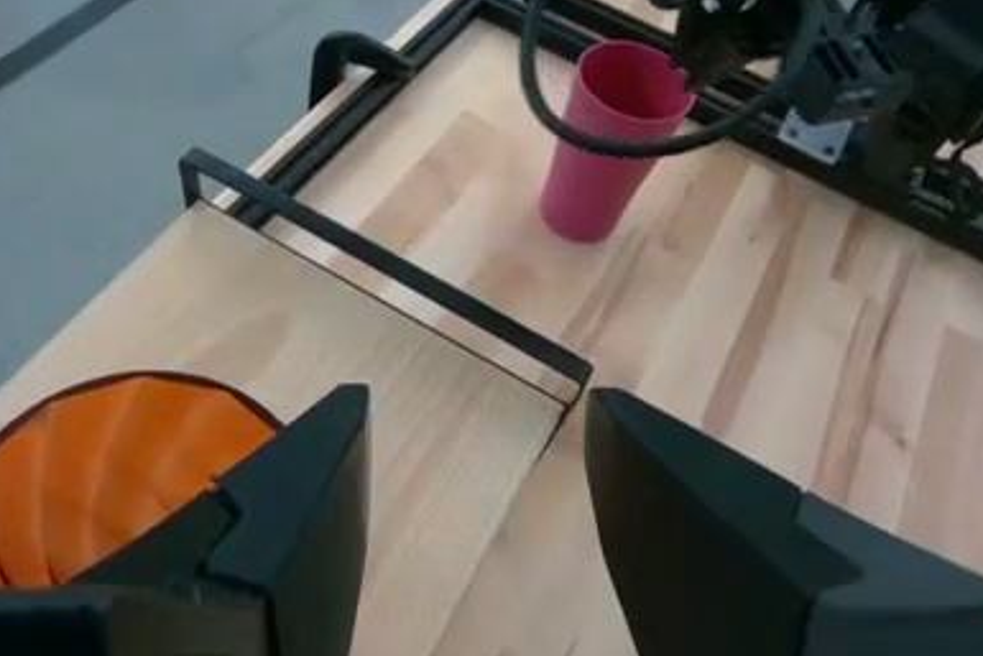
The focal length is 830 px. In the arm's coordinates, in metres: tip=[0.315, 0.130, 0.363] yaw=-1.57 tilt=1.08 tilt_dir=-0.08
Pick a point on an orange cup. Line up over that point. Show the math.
Orange cup: pixel (95, 478)
Going straight down, the gripper lands: below the picture
Error right in the picture ≈ -0.082 m
Error up in the picture ≈ 0.054 m
Picture right, in the arm's axes = (cos(yaw), sin(yaw)) = (cos(-1.57), sin(-1.57)) = (0.001, -1.000)
Picture up, in the arm's axes = (-sin(yaw), cos(yaw)) = (1.000, 0.001)
Move = error right × picture right + error up × picture up = -0.082 × (0.001, -1.000) + 0.054 × (1.000, 0.001) = (0.054, 0.082) m
Target = tip + move = (0.315, 0.130) + (0.054, 0.082) = (0.369, 0.212) m
Distance to move = √(0.054² + 0.082²) = 0.098 m
Lined up before the move (within 0.02 m)? 0.098 ≥ 0.02, so no
